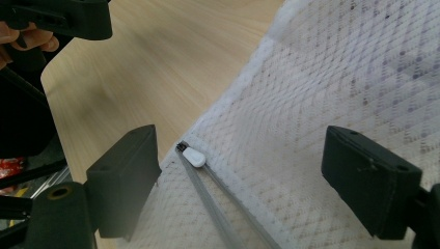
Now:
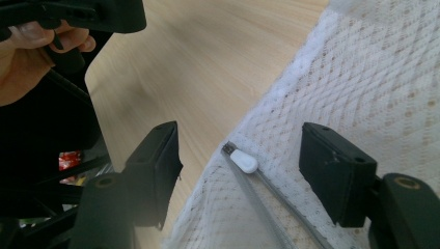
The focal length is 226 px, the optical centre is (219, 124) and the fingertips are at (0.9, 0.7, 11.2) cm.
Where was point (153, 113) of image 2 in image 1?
[114, 116]
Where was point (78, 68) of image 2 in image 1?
[37, 67]
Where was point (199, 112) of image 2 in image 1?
[158, 115]
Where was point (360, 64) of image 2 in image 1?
[286, 81]
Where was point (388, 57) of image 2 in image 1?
[304, 77]
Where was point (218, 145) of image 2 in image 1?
[173, 143]
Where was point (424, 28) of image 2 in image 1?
[327, 58]
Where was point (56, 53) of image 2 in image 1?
[16, 50]
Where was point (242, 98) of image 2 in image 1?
[197, 104]
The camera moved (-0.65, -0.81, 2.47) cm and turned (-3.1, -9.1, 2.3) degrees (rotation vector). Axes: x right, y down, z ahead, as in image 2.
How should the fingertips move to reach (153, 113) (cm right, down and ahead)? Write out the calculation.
Match in image 1: (114, 116)
Lens distortion: small
With the camera's turn undone = (114, 116) rotated by (3.1, 9.1, -2.3) degrees = (154, 108)
Parallax in y = 108 − 113 = -5 px, too small to triangulate
Estimated depth ≈ 22.8 cm
Right of the camera = (x − centre x) × depth ÷ focal length = (153 − 219) × 22.8 ÷ 226 = -6.7 cm
Down from the camera = (y − centre y) × depth ÷ focal length = (113 − 124) × 22.8 ÷ 226 = -1.1 cm
From the fingertips = (right, down, depth) − fingertips = (-6.7, -1.1, 22.8) − (0.9, 0.7, 11.2) = (-7.6, -1.8, 11.6) cm
Between the fingers? no
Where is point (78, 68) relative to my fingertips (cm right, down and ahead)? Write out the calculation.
Match in image 1: (37, 67)
Lens distortion: small
With the camera's turn undone = (37, 67) rotated by (3.1, 9.1, -2.3) degrees = (86, 67)
Parallax in x = 86 − 78 = 8 px, too small to triangulate
Estimated depth ≈ 21.8 cm
Right of the camera = (x − centre x) × depth ÷ focal length = (78 − 219) × 21.8 ÷ 226 = -13.6 cm
Down from the camera = (y − centre y) × depth ÷ focal length = (68 − 124) × 21.8 ÷ 226 = -5.4 cm
From the fingertips = (right, down, depth) − fingertips = (-13.6, -5.4, 21.8) − (0.9, 0.7, 11.2) = (-14.5, -6.1, 10.6) cm
Between the fingers? no
